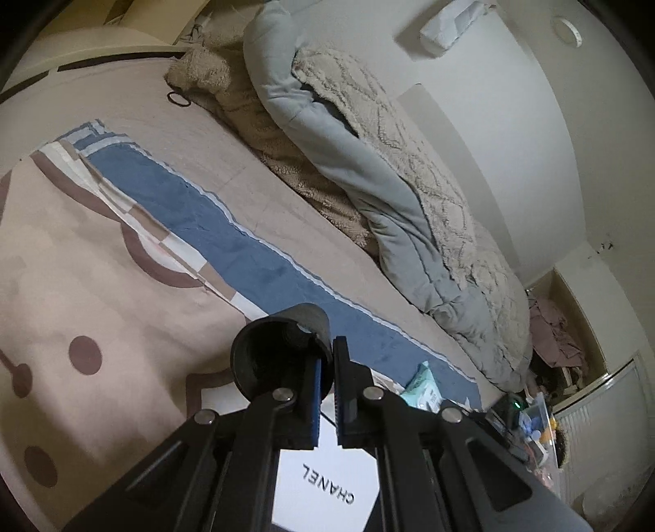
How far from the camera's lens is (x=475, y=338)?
2.305 ft

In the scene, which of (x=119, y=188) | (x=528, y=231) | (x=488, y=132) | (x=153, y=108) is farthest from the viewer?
(x=528, y=231)

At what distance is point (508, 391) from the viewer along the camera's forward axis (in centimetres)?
88.6

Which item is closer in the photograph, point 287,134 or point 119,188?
point 119,188

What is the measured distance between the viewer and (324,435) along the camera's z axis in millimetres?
152

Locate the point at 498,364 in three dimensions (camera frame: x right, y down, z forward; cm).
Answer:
(71.0, 34.8, 80.9)

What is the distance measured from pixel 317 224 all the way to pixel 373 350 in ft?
0.753

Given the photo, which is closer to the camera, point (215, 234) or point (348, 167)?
point (215, 234)

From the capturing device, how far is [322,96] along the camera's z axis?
0.346 meters

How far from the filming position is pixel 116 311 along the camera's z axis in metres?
0.120

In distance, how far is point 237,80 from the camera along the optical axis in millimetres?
293

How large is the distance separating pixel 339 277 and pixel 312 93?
0.319 m

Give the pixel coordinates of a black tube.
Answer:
(283,351)

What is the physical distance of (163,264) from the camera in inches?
5.95

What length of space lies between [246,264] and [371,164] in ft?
0.961

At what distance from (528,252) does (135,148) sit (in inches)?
63.73

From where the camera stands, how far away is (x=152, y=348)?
0.445 feet

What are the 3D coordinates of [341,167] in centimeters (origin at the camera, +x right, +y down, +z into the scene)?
(2.7, -18.9, 39.7)
